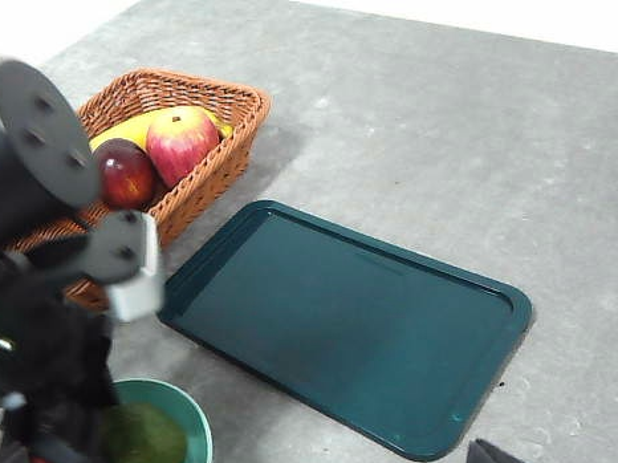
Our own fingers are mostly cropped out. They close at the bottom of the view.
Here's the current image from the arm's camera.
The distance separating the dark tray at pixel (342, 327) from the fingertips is three hundred forty-three millimetres.
